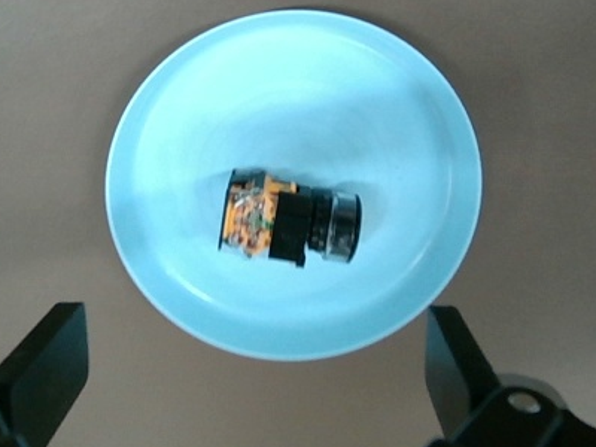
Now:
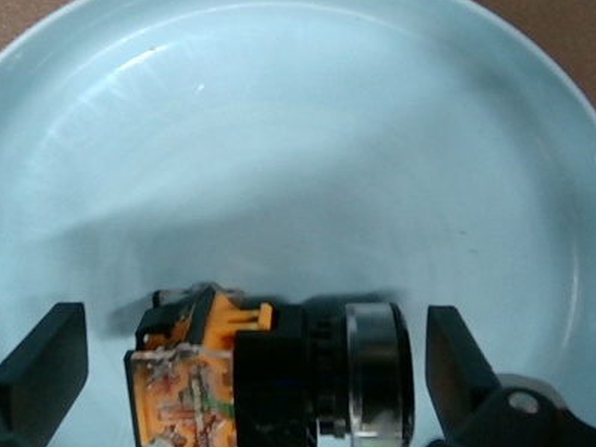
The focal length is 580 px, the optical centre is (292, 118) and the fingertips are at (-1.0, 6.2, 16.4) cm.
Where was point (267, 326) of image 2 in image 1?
[294, 191]
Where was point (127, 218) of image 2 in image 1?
[226, 128]
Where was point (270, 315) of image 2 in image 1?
[295, 186]
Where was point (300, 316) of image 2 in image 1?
[310, 191]
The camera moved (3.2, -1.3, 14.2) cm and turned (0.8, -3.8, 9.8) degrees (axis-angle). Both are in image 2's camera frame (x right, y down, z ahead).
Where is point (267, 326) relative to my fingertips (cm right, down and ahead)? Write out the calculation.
Match in image 1: (294, 191)
Lens distortion: small
Without the rotation = (294, 191) rotated by (-0.8, 3.8, -9.8) degrees = (346, 195)
Parallax in y = 195 - 326 = -131 px
Pixels from centre = 195 - 118 = 77 px
Depth = (focal length * move down - pixels from centre * move ahead) / parallax = (580 * (-1.3) - 77 * 14.2) / (-131) = (-754 - 1093.4) / (-131) = -1847.4 / (-131) = 14.1 cm
Right of the camera = (x - centre x) * depth / focal length = (267 - 292) * 14.1 / 580 = -0.6 cm
Down from the camera = (y - centre y) * depth / focal length = (326 - 118) * 14.1 / 580 = 5.1 cm
Offset = (right, down, depth) - fingertips = (-0.6, 5.1, 14.1) - (-1.0, 6.2, 16.4) = (0.4, -1.1, -2.3) cm
Between the fingers? maybe
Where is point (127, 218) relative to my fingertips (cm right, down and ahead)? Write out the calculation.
Match in image 1: (226, 128)
Lens distortion: small
Without the rotation = (226, 128) rotated by (-0.8, 3.8, -9.8) degrees = (268, 144)
Parallax in x = 268 - 127 = 141 px
Pixels from centre = 268 - 292 = -24 px
Depth = (focal length * move right - pixels from centre * move ahead) / parallax = (580 * 3.2 - (-24) * 14.2) / 141 = (1856 - (-340.8)) / 141 = 2196.8 / 141 = 15.6 cm
Right of the camera = (x - centre x) * depth / focal length = (127 - 292) * 15.6 / 580 = -4.4 cm
Down from the camera = (y - centre y) * depth / focal length = (218 - 118) * 15.6 / 580 = 2.7 cm
Offset = (right, down, depth) - fingertips = (-4.4, 2.7, 15.6) - (-1.0, 6.2, 16.4) = (-3.4, -3.5, -0.8) cm
Between the fingers? no
